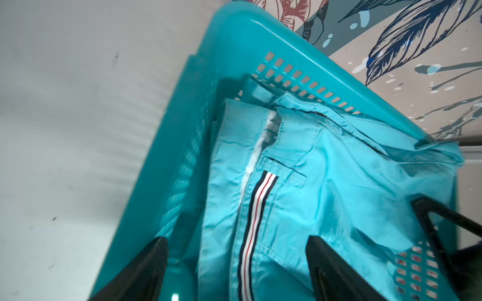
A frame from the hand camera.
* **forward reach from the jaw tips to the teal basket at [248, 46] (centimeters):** 10.1
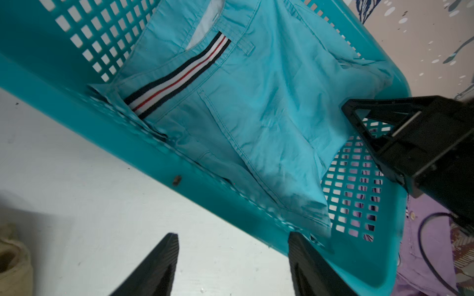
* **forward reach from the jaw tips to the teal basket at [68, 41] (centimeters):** 7.6
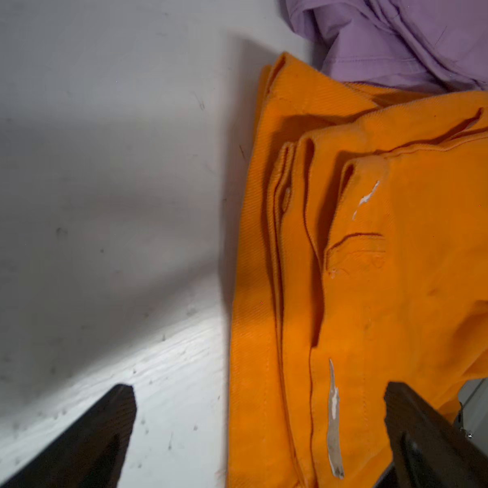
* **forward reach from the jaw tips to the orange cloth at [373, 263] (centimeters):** 8.0
